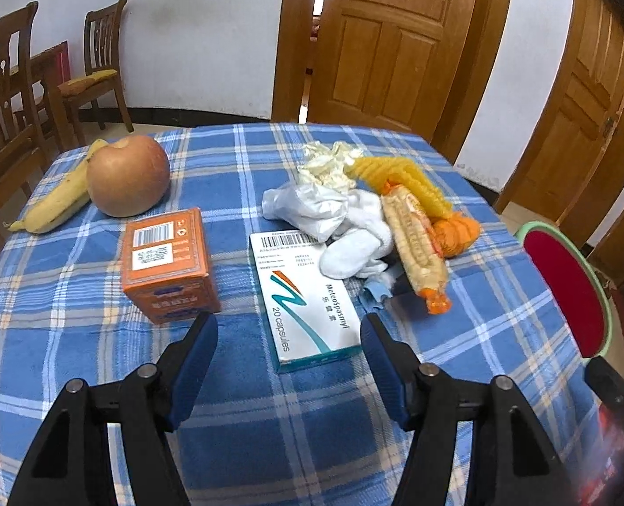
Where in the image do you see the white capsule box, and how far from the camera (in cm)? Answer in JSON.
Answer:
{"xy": [305, 297], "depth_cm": 15.0}

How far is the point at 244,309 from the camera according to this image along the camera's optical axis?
160mm

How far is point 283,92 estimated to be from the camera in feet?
3.846

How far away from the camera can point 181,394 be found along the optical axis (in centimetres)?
6.9

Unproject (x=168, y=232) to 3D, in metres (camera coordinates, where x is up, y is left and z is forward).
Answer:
(0.010, 0.072, 0.123)

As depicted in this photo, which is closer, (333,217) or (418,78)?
(333,217)

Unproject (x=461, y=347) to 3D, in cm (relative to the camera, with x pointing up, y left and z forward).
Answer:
(-6.7, -10.7, 16.4)

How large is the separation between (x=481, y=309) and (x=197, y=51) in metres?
1.569

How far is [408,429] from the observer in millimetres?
64

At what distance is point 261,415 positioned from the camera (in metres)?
0.121

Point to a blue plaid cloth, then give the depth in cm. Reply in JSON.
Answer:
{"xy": [295, 418], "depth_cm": 12.3}

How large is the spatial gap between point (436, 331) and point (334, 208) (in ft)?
0.361

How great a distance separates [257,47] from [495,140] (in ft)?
4.127

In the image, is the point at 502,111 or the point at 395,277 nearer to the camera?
the point at 395,277

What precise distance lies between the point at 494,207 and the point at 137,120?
7.657 ft

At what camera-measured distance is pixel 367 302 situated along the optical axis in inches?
6.98

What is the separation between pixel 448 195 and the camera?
0.957 feet

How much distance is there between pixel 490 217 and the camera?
28.1cm

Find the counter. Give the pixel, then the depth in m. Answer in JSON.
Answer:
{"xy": [251, 418], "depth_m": 0.119}

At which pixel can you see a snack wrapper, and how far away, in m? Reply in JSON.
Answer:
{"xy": [415, 241], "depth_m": 0.157}

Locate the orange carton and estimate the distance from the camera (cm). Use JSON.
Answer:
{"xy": [167, 264], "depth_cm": 11.4}

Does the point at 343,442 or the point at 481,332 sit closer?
the point at 343,442
